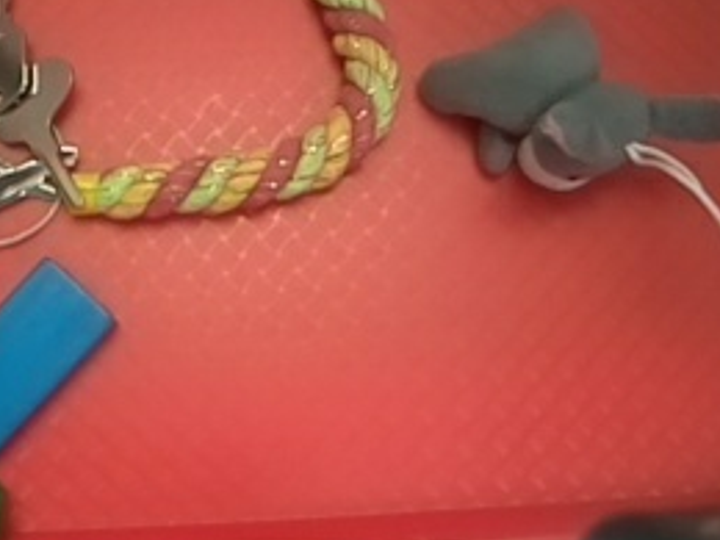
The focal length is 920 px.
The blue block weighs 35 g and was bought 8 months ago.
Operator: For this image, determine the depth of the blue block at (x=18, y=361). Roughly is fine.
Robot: 26 centimeters.
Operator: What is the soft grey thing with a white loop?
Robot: It is a small grey stuffed toy animal.
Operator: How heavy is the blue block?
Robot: The blue block weighs 35 g.
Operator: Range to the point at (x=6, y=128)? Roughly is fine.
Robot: It's about 27 centimeters away.
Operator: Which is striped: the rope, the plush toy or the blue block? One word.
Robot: Rope
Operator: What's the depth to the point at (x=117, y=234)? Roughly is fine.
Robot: Close to 28 centimeters.
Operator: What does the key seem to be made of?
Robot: The key seems to be made of metal.
